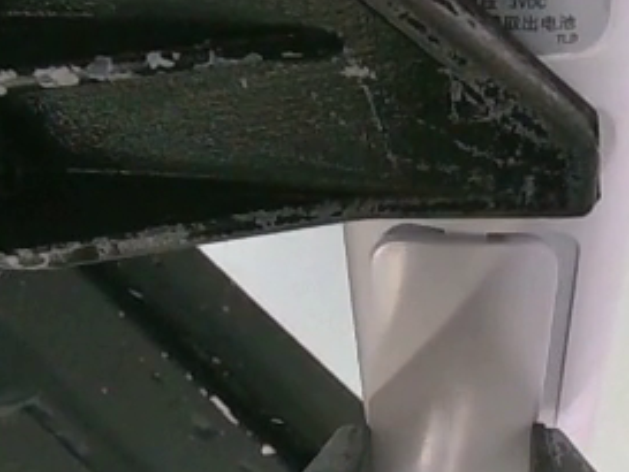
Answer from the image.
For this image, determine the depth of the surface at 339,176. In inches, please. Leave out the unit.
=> 4.7
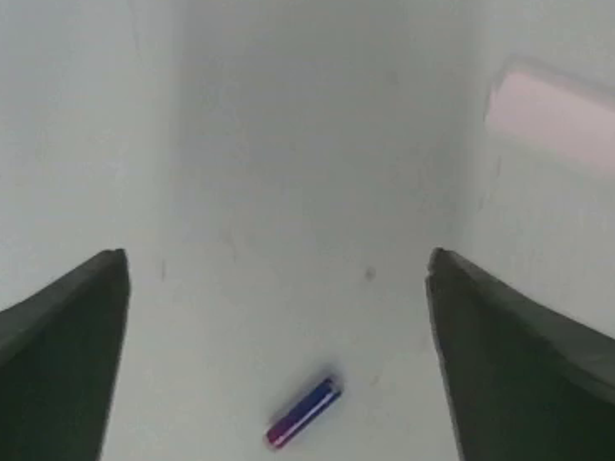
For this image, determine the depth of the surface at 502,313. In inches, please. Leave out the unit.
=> 4.1
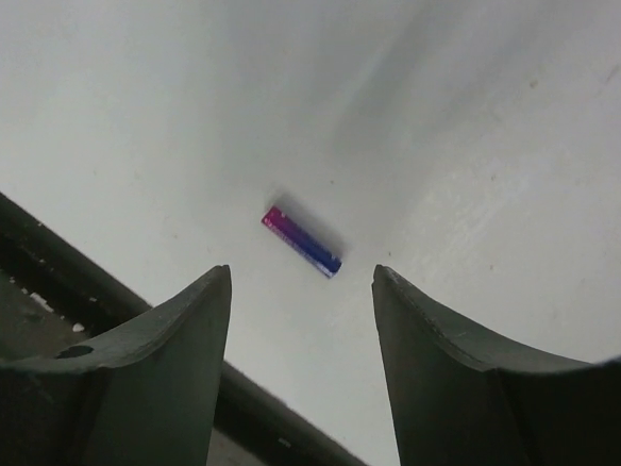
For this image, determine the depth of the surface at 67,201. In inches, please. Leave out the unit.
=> 8.3
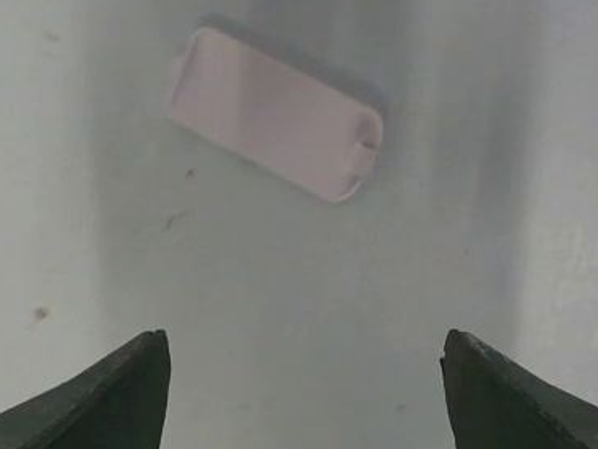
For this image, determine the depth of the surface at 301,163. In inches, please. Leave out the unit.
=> 7.4
